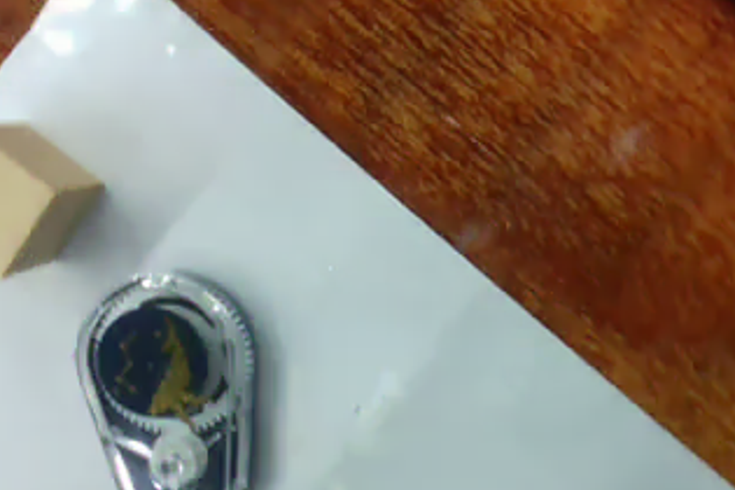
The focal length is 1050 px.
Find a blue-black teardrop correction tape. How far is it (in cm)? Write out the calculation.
Location: (164, 341)
Edge pixels: (94, 417), (250, 417)
Size in the image = 250 − 94 = 156 px
Real size ≈ 4.4 cm
Distance = focal length × real size ÷ size in the image = 1050 × 4.4 ÷ 156 = 29.6 cm
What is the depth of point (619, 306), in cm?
30.8
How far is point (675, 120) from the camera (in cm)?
30.5
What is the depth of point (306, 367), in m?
0.313
